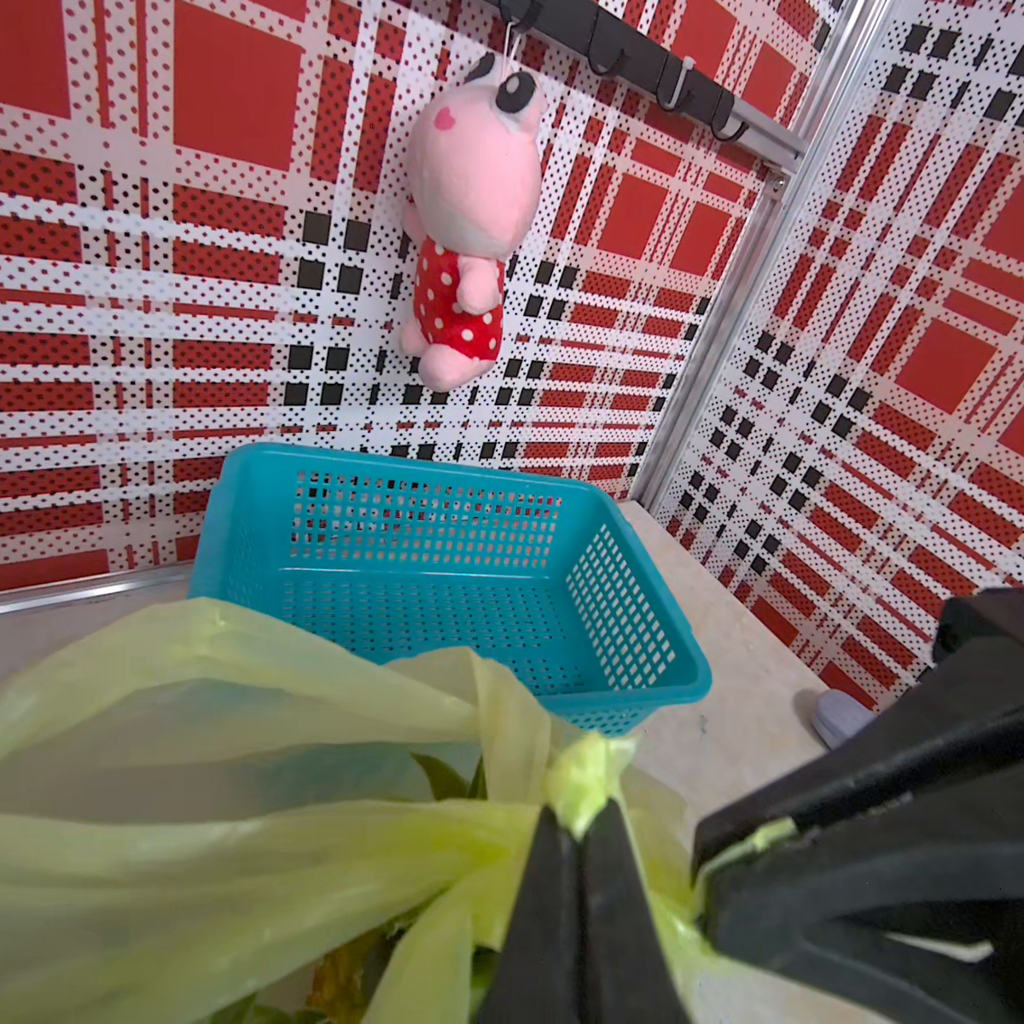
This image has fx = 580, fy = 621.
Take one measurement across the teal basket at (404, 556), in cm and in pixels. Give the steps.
Physical span: about 38.4 cm
Edges: (215, 488), (695, 641)
Span in pixels = sqrt((695 - 215)^2 + (641 - 488)^2) = 504 px
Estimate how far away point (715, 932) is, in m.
0.10
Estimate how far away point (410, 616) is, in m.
0.52
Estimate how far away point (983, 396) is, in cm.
57.6
